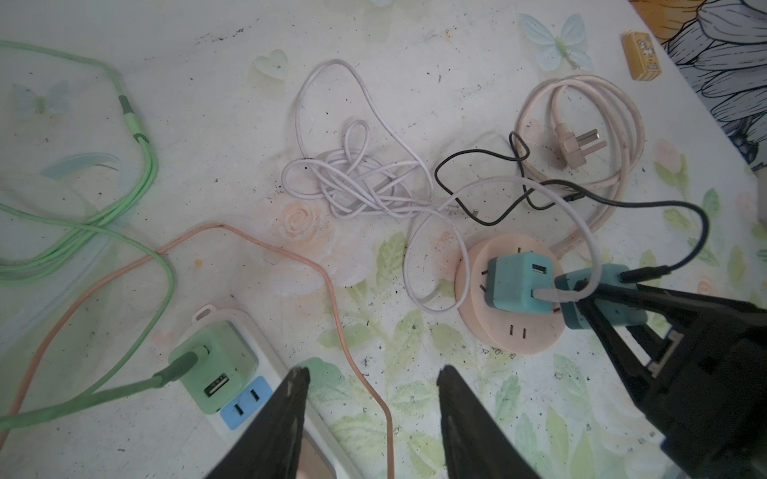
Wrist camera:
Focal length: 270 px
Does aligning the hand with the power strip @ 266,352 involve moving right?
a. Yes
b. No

b.

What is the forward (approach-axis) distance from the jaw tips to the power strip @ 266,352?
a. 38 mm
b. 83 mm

b.

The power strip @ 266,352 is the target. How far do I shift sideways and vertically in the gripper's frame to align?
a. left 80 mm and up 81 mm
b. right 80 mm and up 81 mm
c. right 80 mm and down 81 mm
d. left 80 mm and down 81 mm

d.

